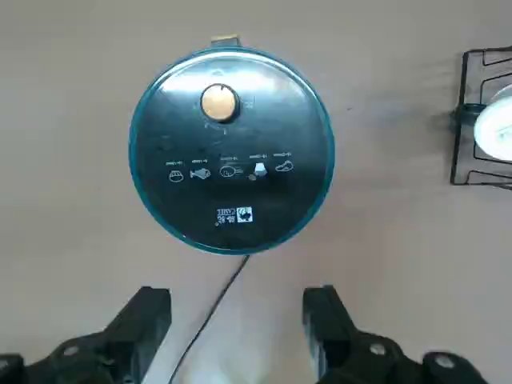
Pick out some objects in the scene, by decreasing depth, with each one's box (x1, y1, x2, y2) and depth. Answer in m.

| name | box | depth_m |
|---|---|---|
| black wire dish rack | [450, 46, 512, 190] | 0.515 |
| white plate | [474, 97, 512, 161] | 0.414 |

